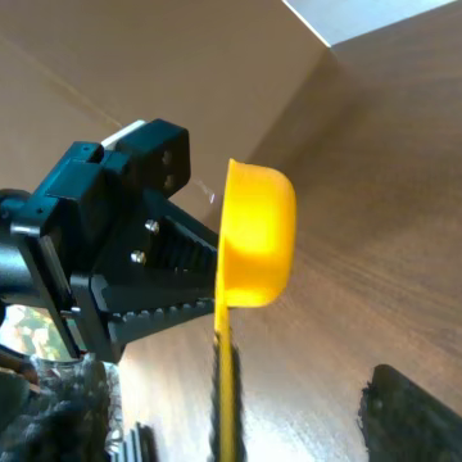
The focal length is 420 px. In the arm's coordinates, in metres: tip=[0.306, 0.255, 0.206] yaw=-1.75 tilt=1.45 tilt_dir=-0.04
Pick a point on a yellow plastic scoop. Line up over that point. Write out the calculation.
Yellow plastic scoop: at (258, 229)
Where the gripper would land: right of the picture
Offset right in the picture ≈ -0.002 m
Offset up in the picture ≈ 0.074 m
Picture right, in the arm's axes = (cos(yaw), sin(yaw)) = (cos(-1.75), sin(-1.75)) = (-0.178, -0.984)
Picture up, in the arm's axes = (-sin(yaw), cos(yaw)) = (0.984, -0.178)
Move = offset right * picture right + offset up * picture up = -0.002 * (-0.178, -0.984) + 0.074 * (0.984, -0.178) = (0.073, -0.011) m
New position = tip + move = (0.306, 0.255) + (0.073, -0.011) = (0.379, 0.244) m
Length of the move = sqrt(0.073^2 + (-0.011)^2) = 0.074 m
Already lined up (within 0.02 m)? 0.074 >= 0.02, so no
